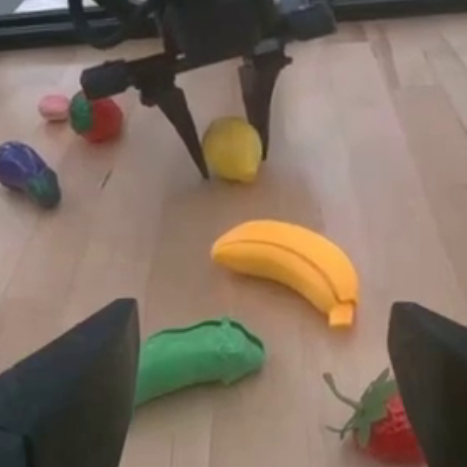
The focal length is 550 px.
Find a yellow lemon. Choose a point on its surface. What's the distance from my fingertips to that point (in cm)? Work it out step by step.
Where the fingertips would meet: pixel (264, 341), depth ≈ 10.9 cm
Yellow lemon: pixel (231, 139), depth ≈ 40.3 cm
Ahead = object depth − fingertip depth = 40.3 − 10.9 = 29.4 cm
Right of the fingertips ≈ 0.5 cm
Down from the fingertips ≈ -9.8 cm
Straight-line distance = √(ahead² + right² + down²) = √(29.4² + 0.5² + (-9.8)²) = 31.0 cm
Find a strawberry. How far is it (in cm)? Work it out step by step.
Location: (380, 427)
Edge pixels: (372, 384), (376, 458)
Apparent size = √((376 − 372)² + (458 − 384)²) = 74 px
True size ≈ 3.2 cm
Distance from the camera = focal length × true size ÷ apparent size = 550 × 3.2 ÷ 74 = 23.8 cm
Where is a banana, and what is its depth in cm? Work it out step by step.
Location: (272, 250)
Edge pixels: (233, 229), (357, 298)
Apparent size = √((357 − 233)² + (298 − 229)²) = 142 px
True size ≈ 8.4 cm
Distance from the camera = focal length × true size ÷ apparent size = 550 × 8.4 ÷ 142 = 32.5 cm
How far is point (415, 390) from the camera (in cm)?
9.6
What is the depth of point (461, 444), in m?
0.082
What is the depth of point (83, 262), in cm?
36.9
